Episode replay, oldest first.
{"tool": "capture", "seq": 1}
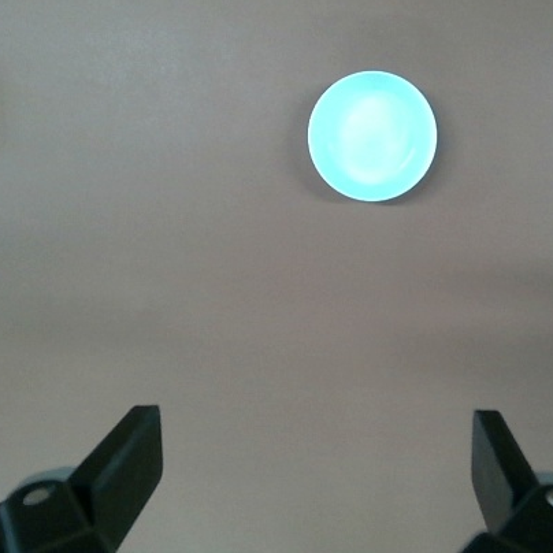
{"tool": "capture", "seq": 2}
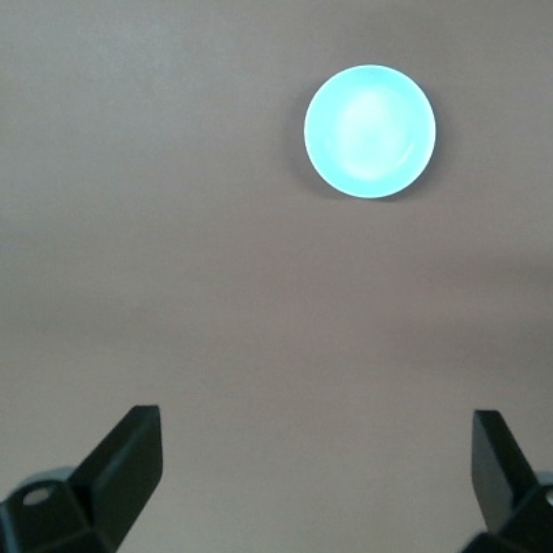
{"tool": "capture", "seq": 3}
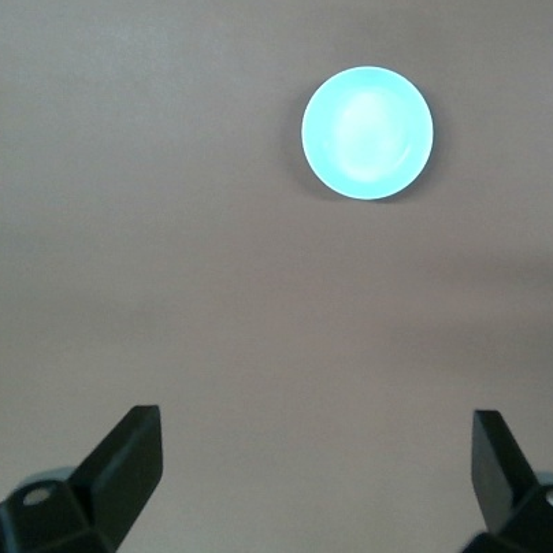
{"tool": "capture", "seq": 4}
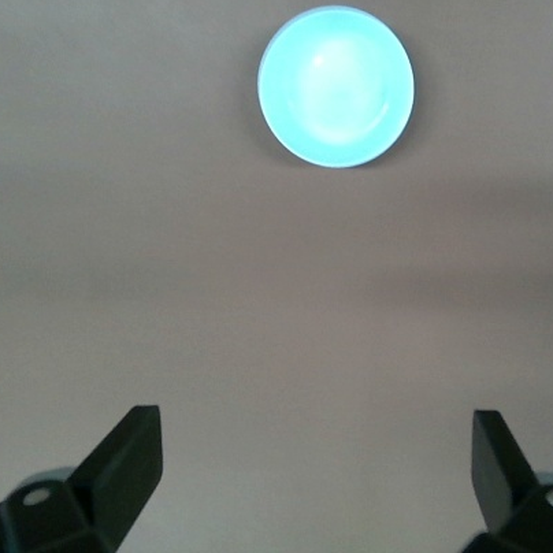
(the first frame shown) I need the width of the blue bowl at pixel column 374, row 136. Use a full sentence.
The width of the blue bowl at pixel column 374, row 136 is 12.5 cm.
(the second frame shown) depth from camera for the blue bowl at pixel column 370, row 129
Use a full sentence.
From the lens, the blue bowl at pixel column 370, row 129 is about 52.2 cm away.
